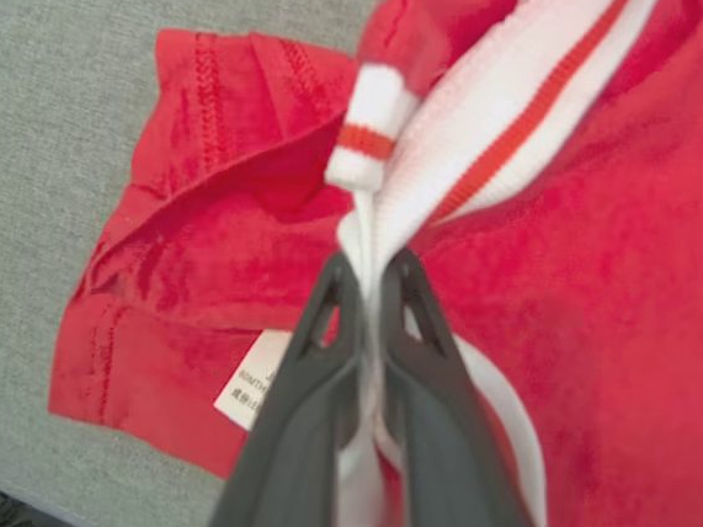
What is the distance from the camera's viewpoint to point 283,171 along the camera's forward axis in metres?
0.158

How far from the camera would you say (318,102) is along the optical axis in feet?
0.549

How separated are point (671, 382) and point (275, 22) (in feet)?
0.513

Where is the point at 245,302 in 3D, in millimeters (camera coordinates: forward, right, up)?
(162, -28, -10)

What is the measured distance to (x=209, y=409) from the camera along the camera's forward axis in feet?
0.611

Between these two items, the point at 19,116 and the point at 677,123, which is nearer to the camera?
the point at 677,123

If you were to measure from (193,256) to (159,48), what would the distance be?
6.2cm

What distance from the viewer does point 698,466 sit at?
16.6cm

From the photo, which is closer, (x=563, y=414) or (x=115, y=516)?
(x=563, y=414)

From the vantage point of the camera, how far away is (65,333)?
190mm

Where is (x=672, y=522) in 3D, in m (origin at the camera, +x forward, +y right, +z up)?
(0.168, 0.086, -0.069)

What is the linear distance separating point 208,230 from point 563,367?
10.3cm

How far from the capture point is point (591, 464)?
170 millimetres

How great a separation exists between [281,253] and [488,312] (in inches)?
2.34

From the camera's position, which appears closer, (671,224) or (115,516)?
(671,224)

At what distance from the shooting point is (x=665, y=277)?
166 mm

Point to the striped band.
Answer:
(546,58)

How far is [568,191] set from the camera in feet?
0.550
